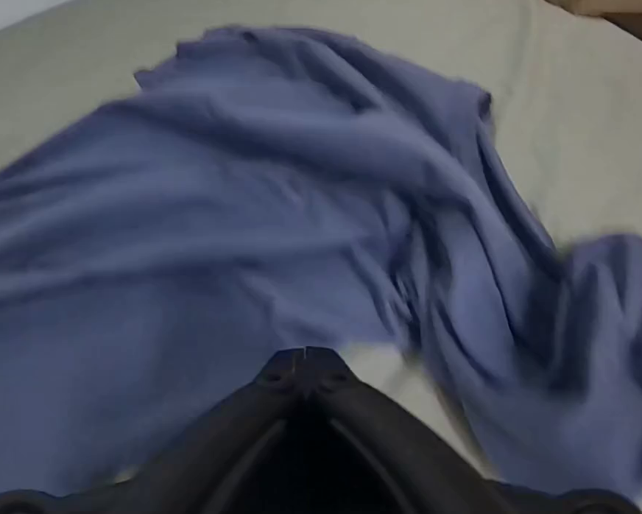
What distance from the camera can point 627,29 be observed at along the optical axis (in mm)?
372

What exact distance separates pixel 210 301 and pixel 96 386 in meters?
0.073

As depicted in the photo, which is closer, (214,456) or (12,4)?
(214,456)

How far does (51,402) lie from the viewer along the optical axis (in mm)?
177

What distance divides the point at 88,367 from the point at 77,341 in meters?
0.017

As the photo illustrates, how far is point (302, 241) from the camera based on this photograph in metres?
0.216

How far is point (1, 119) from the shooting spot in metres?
0.391

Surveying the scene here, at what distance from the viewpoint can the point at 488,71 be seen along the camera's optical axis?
1.067 ft

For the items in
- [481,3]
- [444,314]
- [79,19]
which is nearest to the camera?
[444,314]

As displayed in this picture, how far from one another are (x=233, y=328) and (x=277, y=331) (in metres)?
0.022

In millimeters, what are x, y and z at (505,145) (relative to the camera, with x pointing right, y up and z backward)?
(129, 73, -266)

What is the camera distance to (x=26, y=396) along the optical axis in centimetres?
17.7

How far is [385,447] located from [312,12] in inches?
19.33

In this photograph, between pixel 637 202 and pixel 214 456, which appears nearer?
pixel 214 456

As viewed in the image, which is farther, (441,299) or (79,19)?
(79,19)

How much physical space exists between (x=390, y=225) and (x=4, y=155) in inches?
15.08

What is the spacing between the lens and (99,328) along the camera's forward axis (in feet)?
0.659

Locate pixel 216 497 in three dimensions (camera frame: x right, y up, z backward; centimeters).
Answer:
(-1.7, -4.2, -6.4)

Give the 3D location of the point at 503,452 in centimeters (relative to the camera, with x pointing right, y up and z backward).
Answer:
(7.5, -8.3, -15.4)

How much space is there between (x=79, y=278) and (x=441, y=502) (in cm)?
21.7

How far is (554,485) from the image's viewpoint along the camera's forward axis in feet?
0.450

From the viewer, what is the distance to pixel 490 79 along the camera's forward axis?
31.7 cm

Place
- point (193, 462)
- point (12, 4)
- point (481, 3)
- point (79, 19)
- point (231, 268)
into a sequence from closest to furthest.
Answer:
point (193, 462)
point (231, 268)
point (481, 3)
point (79, 19)
point (12, 4)
